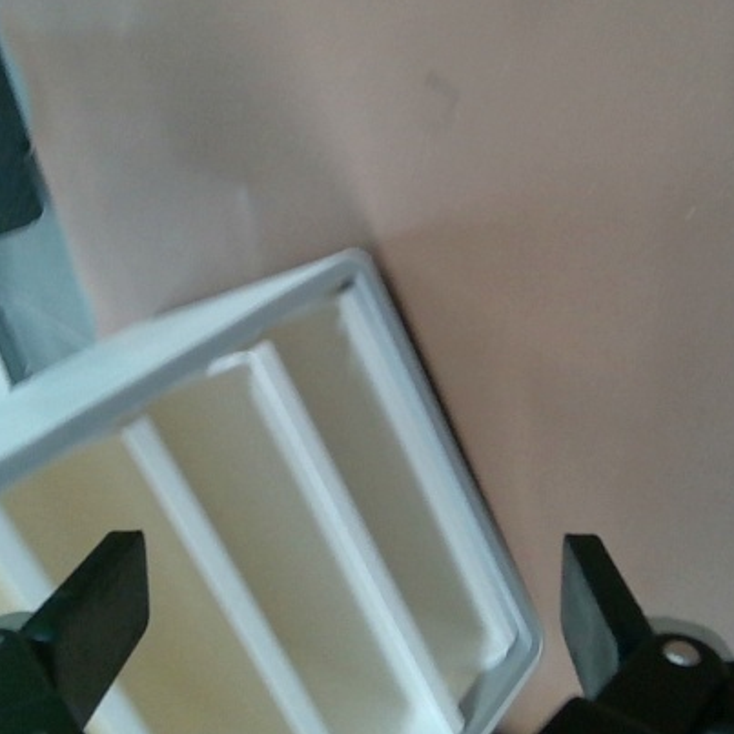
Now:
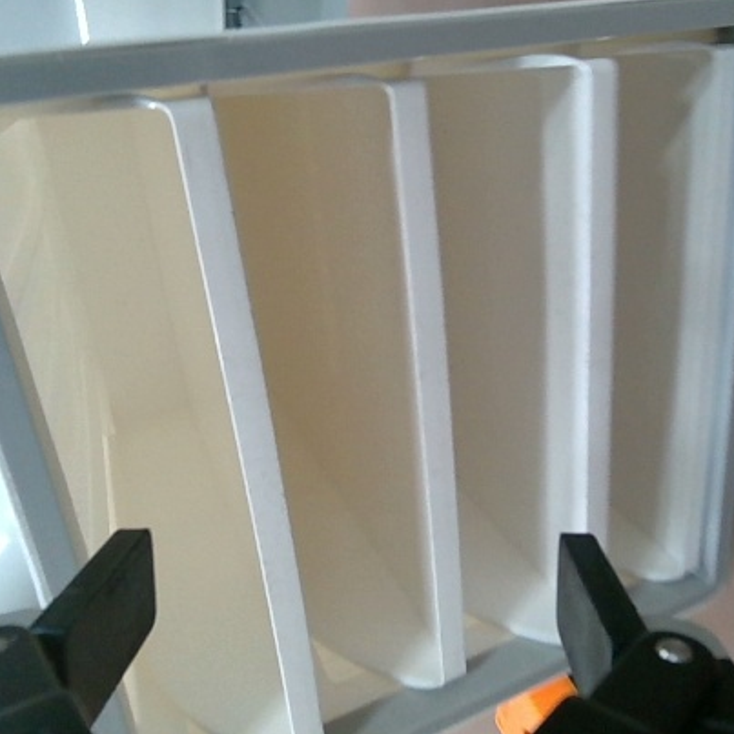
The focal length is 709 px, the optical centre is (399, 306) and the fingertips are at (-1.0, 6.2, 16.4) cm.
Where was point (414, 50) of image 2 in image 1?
[127, 403]
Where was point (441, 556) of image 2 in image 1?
[308, 726]
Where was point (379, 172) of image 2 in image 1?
[140, 487]
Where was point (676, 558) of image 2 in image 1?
[499, 639]
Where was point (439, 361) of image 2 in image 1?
[240, 593]
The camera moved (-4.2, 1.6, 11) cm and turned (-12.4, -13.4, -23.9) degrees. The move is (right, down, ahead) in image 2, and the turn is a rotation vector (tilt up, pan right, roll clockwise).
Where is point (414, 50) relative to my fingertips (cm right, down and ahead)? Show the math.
Same point in image 1: (127, 403)
Lens distortion: small
With the camera's turn undone = (127, 403) rotated by (12.4, 13.4, 23.9) degrees = (315, 172)
Parallax in y = 172 - 50 = 122 px
Pixels from centre = 172 - 306 = -134 px
Depth = (focal length × move down - pixels from centre × move ahead) / parallax = (709 × 1.6 - (-134) × 11) / 122 = (1134.4 - (-1474)) / 122 = 2608.4 / 122 = 21.4 cm
Right of the camera = (x - centre x) × depth / focal length = (414 - 399) × 21.4 / 709 = 0.5 cm
Down from the camera = (y - centre y) × depth / focal length = (50 - 306) × 21.4 / 709 = -7.7 cm
From the fingertips = (right, down, depth) - fingertips = (0.5, -7.7, 21.4) - (-1.0, 6.2, 16.4) = (1.5, -13.9, 5.0) cm
Would closing now pinch that exact spot? no
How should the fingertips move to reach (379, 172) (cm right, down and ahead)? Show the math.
Same point in image 1: (140, 487)
Lens distortion: small
With the camera's turn undone = (140, 487) rotated by (12.4, 13.4, 23.9) degrees = (299, 250)
Parallax in x = 299 - 379 = -80 px
Pixels from centre = 299 - 399 = -100 px
Depth = (focal length × move right - pixels from centre × move ahead) / parallax = (709 × (-4.2) - (-100) × 11) / (-80) = (-2977.8 - (-1100)) / (-80) = -1877.8 / (-80) = 23.5 cm
Right of the camera = (x - centre x) × depth / focal length = (379 - 399) × 23.5 / 709 = -0.7 cm
Down from the camera = (y - centre y) × depth / focal length = (172 - 306) × 23.5 / 709 = -4.4 cm
From the fingertips = (right, down, depth) - fingertips = (-0.7, -4.4, 23.5) - (-1.0, 6.2, 16.4) = (0.3, -10.6, 7.1) cm
Would closing now pinch that exact spot? no
